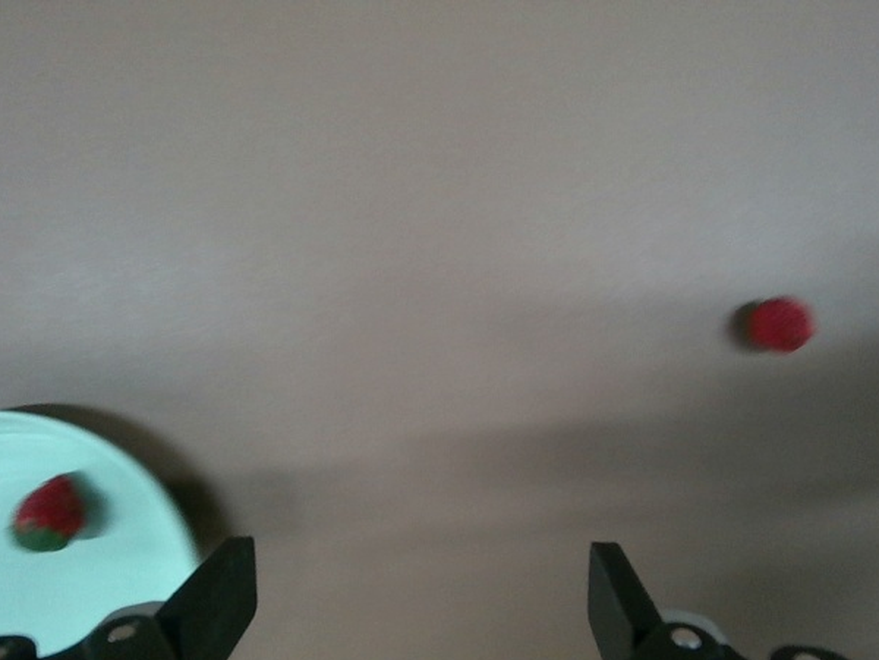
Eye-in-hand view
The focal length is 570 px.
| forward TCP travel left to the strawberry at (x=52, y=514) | 11.2 centimetres |
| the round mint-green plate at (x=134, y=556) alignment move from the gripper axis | left by 16.6 centimetres, down by 5.7 centimetres |
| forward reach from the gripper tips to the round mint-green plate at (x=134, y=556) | 13.5 centimetres |
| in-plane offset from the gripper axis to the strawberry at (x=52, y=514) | left by 19.1 centimetres, down by 2.5 centimetres |
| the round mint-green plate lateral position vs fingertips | left by 16.6 centimetres |
